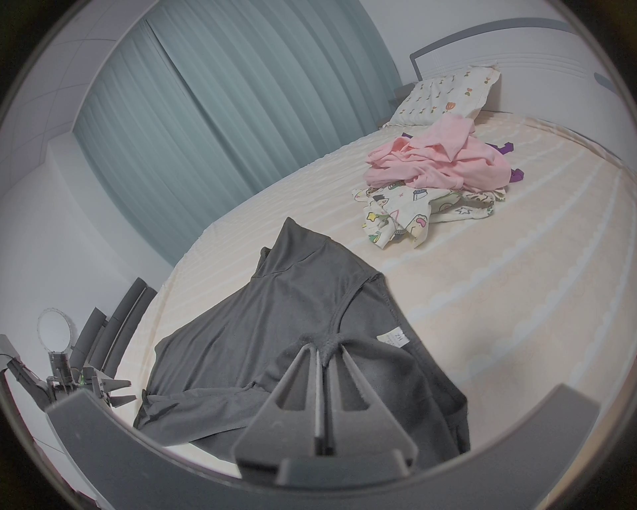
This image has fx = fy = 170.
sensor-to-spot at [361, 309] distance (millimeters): 198
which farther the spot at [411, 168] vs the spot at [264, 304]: spot at [264, 304]
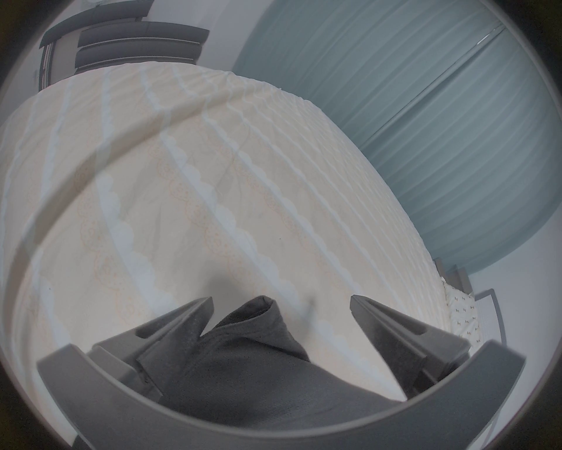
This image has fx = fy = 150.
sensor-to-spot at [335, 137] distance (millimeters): 566
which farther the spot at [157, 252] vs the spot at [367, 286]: spot at [367, 286]
